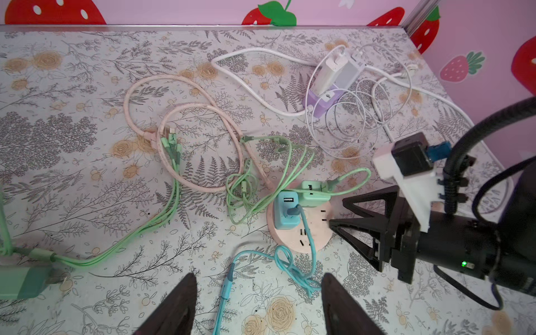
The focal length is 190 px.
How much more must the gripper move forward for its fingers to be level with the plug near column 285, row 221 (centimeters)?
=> Approx. 11.8 cm.
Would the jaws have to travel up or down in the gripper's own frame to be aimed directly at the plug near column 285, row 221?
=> It's down.
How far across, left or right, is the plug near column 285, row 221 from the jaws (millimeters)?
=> About 32 mm right.
